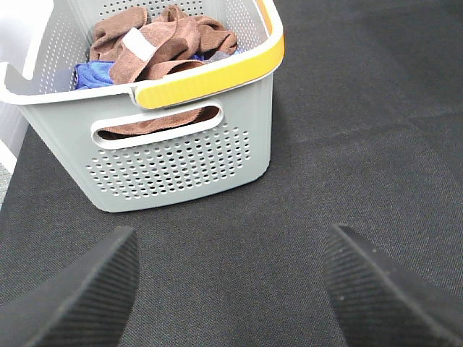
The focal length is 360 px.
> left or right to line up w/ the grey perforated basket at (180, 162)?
left
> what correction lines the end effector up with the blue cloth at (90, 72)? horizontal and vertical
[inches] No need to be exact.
Correction is 7 inches to the left and 0 inches up.
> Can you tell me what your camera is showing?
A light grey perforated basket with a yellow strip on its rim sits on a dark surface, holding crumpled brown and blue cloth, with two dark blurry gripper fingers at the bottom of the view.
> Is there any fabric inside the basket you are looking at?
Yes, there is fabric inside the basket.
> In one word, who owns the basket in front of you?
Unknown
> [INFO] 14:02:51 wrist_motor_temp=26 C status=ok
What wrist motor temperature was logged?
26 °C
